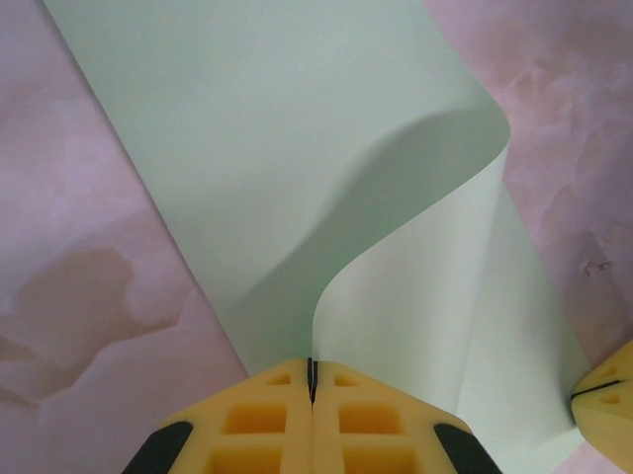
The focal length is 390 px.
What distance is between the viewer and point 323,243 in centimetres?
10.7

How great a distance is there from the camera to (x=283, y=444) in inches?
2.28

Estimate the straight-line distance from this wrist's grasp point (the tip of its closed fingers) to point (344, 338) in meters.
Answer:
0.02

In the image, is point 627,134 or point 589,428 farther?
point 627,134

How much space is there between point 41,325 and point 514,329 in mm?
133

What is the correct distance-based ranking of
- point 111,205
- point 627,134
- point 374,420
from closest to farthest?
1. point 374,420
2. point 111,205
3. point 627,134

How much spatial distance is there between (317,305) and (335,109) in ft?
0.18

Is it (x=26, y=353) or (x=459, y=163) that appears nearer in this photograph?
(x=26, y=353)

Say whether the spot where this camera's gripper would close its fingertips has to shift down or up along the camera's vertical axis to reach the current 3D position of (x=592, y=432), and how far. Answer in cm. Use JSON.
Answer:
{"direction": "down", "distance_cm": 2.6}

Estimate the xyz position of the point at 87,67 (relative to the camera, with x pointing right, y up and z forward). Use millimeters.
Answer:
(-54, 42, 93)

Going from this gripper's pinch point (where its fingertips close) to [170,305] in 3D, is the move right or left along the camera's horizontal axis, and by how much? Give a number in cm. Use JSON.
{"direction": "left", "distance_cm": 3.5}

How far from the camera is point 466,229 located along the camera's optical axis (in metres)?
0.12

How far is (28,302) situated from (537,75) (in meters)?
0.17

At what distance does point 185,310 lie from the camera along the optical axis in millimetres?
97

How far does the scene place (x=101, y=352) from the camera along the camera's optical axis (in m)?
0.09

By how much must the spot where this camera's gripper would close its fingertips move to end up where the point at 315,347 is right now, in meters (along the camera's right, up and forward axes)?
(0.001, 0.006, 0.011)

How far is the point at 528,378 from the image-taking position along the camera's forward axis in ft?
0.41

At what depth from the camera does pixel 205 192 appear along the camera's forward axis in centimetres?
9.9

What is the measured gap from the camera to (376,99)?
0.376ft

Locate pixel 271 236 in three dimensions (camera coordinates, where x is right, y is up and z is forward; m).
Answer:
(-0.010, 0.001, 0.104)

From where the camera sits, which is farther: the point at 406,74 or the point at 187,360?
the point at 406,74

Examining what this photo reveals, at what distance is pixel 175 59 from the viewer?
0.10m

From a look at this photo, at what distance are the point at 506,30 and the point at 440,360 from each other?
4.37 inches

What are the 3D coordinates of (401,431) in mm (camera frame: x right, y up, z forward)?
(15, -32, 64)

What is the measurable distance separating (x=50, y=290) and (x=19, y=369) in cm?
1.8

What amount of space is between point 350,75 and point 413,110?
0.02m

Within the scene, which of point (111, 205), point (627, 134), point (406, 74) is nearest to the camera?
point (111, 205)
